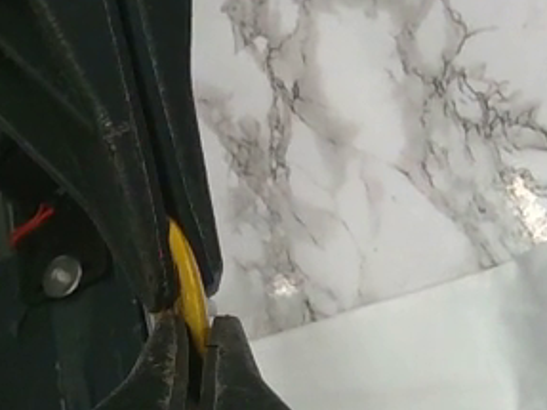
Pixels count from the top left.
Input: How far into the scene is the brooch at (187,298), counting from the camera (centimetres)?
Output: 14.1 cm
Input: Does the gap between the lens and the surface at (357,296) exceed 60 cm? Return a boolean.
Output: false
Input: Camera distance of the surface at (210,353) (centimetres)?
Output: 11.9 cm
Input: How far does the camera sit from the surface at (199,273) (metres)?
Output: 0.143 m
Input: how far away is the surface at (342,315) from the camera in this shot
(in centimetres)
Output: 41.3 cm
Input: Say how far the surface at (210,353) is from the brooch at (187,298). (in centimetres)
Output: 2.4 cm
